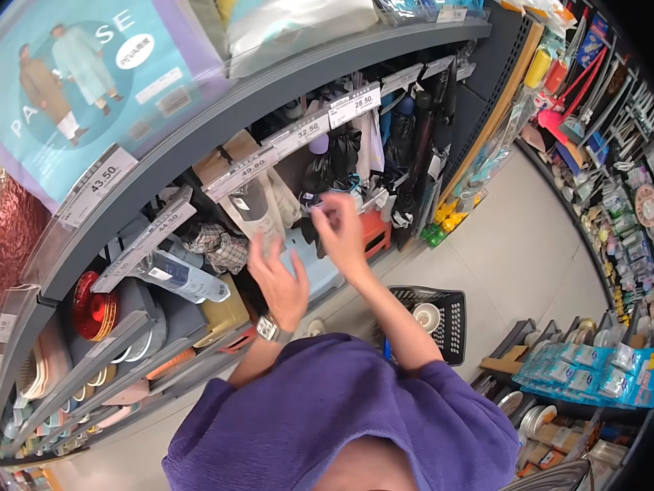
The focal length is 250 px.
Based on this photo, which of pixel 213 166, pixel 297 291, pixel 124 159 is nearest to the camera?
pixel 124 159

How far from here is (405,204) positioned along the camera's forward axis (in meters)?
0.887

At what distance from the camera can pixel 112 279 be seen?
0.830ft

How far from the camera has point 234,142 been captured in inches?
14.07

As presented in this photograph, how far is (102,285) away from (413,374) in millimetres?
509

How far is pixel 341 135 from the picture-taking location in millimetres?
483

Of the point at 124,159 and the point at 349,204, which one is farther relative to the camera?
the point at 349,204

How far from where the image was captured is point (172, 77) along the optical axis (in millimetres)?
139

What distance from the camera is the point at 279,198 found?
1.669ft

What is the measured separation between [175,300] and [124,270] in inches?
15.31

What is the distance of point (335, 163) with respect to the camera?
52.5cm

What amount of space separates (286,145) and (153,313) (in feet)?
1.335

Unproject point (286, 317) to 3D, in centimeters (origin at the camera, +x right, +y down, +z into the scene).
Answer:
(-6.9, 12.8, 42.7)

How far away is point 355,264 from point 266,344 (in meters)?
0.218

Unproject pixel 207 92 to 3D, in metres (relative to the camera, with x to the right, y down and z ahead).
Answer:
(-0.103, -0.139, 0.176)

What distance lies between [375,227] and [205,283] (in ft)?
2.696

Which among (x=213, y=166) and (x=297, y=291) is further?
(x=297, y=291)

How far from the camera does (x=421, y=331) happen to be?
16.18 inches

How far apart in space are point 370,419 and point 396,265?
154.6 centimetres

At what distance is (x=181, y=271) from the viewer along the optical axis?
0.419m

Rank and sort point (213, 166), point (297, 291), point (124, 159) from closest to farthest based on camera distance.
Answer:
point (124, 159) → point (213, 166) → point (297, 291)

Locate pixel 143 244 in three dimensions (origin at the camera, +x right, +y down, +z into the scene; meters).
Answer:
(-0.234, -0.004, 0.261)
